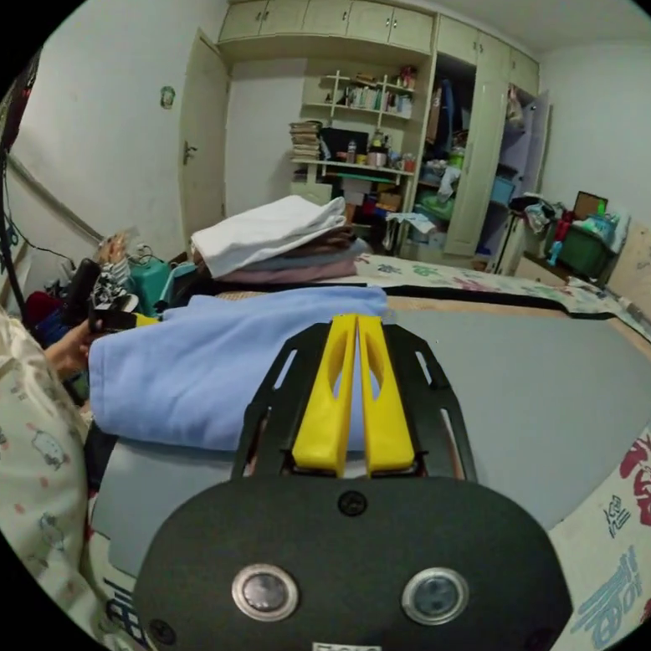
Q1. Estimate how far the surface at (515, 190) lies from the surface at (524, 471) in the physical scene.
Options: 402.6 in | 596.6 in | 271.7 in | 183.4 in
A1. 183.4 in

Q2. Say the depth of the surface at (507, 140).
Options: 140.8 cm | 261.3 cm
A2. 261.3 cm

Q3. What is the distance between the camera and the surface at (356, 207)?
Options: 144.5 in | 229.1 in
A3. 144.5 in

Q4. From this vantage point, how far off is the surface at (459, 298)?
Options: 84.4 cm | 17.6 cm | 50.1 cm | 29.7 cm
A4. 84.4 cm

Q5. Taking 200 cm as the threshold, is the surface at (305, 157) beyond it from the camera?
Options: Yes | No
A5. Yes

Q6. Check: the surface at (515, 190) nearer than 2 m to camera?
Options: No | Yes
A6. No

